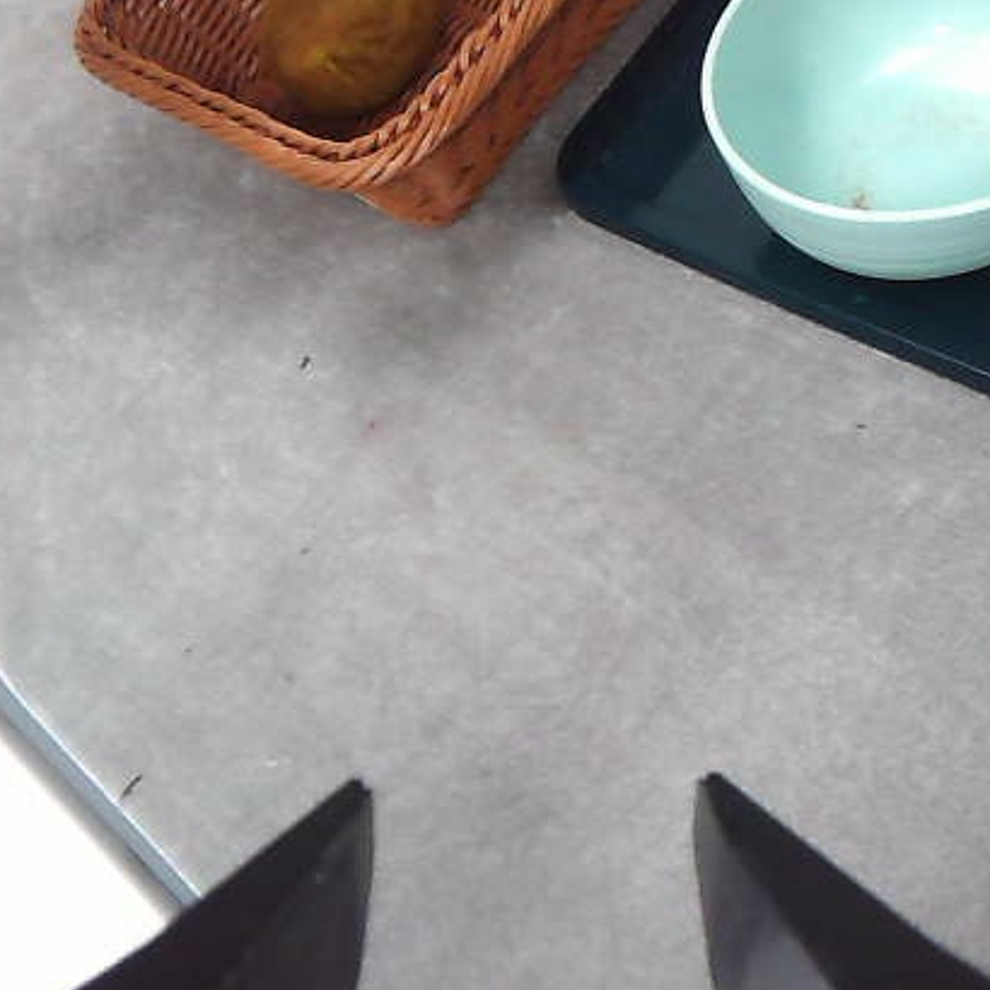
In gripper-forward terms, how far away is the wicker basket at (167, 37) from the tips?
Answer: 38.7 centimeters
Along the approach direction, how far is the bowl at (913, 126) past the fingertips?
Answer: 26.9 centimeters
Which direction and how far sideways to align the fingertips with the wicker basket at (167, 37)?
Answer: 14.7 centimeters left
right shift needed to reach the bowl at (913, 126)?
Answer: Yep
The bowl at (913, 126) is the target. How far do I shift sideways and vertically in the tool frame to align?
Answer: 12.2 centimeters right, 7.2 centimeters up
